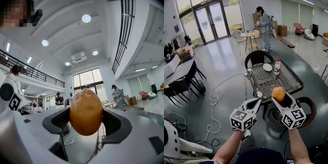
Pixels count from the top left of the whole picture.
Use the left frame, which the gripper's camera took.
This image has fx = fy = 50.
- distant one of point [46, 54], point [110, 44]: Point [46, 54]
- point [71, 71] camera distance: 5.72 m
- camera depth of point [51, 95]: 5.83 m
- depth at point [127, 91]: 3.27 m
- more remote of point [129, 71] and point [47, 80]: Point [47, 80]
